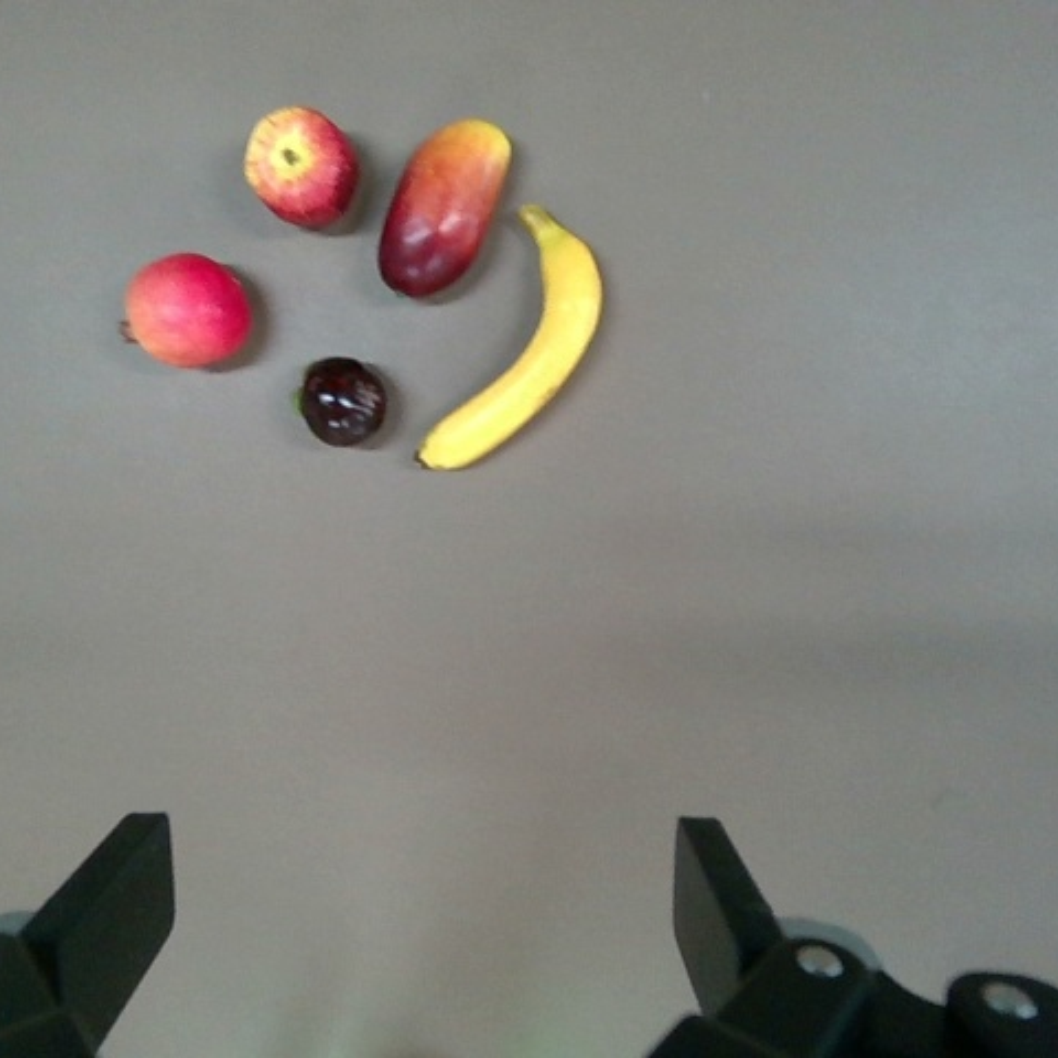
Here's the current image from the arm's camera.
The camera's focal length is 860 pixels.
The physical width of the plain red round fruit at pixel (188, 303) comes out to 79 mm.
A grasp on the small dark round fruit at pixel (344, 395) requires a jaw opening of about 59 mm.
